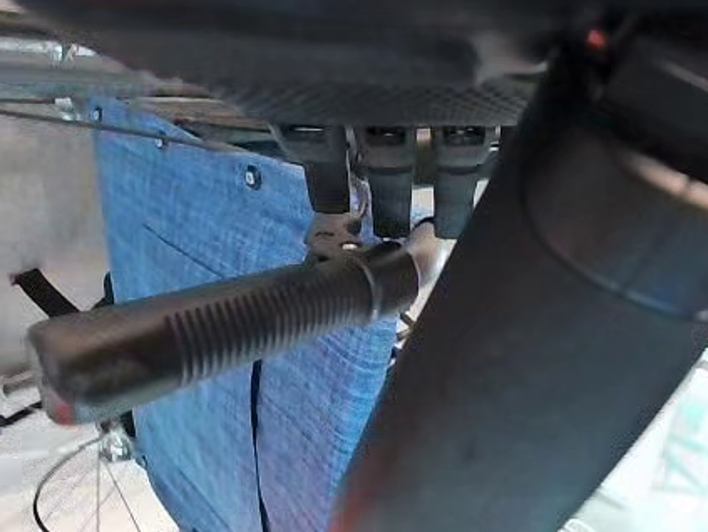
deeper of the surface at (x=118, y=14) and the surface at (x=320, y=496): The surface at (x=320, y=496).
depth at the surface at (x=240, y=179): 36.1 centimetres.
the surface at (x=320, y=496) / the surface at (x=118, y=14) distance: 32.5 centimetres.
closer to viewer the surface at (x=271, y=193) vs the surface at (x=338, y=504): The surface at (x=338, y=504).
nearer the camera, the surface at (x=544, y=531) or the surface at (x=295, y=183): The surface at (x=544, y=531).
